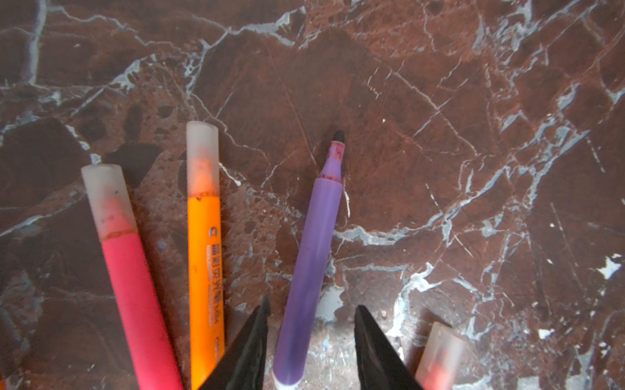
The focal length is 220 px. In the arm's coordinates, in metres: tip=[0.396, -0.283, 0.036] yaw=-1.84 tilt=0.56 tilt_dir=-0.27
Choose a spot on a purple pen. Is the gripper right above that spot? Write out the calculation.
Purple pen: pixel (298, 322)
Spot straight below the gripper: (309, 307)
Offset right in the picture ~ -0.006 m
Offset up in the picture ~ -0.006 m
Picture right, in the arm's axes = (cos(yaw), sin(yaw)) = (cos(-1.84), sin(-1.84)) = (-0.266, -0.964)
Picture up, in the arm's axes = (-sin(yaw), cos(yaw)) = (0.964, -0.266)
Move = offset right * picture right + offset up * picture up = -0.006 * (-0.266, -0.964) + (-0.006) * (0.964, -0.266) = (-0.004, 0.007) m
Target = tip + move = (0.396, -0.283) + (-0.004, 0.007) = (0.392, -0.276) m
Distance to move = sqrt((-0.004)**2 + 0.007**2) = 0.008 m
Lined up (within 0.02 m)? 0.008 < 0.02, so yes
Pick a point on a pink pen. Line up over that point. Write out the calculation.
Pink pen: pixel (107, 194)
Spot straight below the gripper: (309, 307)
Offset right in the picture ~ -0.100 m
Offset up in the picture ~ 0.052 m
Picture right, in the arm's axes = (cos(yaw), sin(yaw)) = (cos(-1.84), sin(-1.84)) = (-0.266, -0.964)
Picture up, in the arm's axes = (-sin(yaw), cos(yaw)) = (0.964, -0.266)
Move = offset right * picture right + offset up * picture up = -0.100 * (-0.266, -0.964) + 0.052 * (0.964, -0.266) = (0.077, 0.083) m
Target = tip + move = (0.396, -0.283) + (0.077, 0.083) = (0.473, -0.200) m
Distance to move = sqrt(0.077**2 + 0.083**2) = 0.113 m
Lined up before moving (within 0.02 m)? 0.113 >= 0.02, so no
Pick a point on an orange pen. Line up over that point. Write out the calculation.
Orange pen: pixel (202, 134)
Spot straight below the gripper: (309, 307)
Offset right in the picture ~ -0.053 m
Offset up in the picture ~ 0.081 m
Picture right, in the arm's axes = (cos(yaw), sin(yaw)) = (cos(-1.84), sin(-1.84)) = (-0.266, -0.964)
Picture up, in the arm's axes = (-sin(yaw), cos(yaw)) = (0.964, -0.266)
Move = offset right * picture right + offset up * picture up = -0.053 * (-0.266, -0.964) + 0.081 * (0.964, -0.266) = (0.092, 0.030) m
Target = tip + move = (0.396, -0.283) + (0.092, 0.030) = (0.488, -0.253) m
Distance to move = sqrt(0.092**2 + 0.030**2) = 0.097 m
Lined up before moving (within 0.02 m)? 0.097 >= 0.02, so no
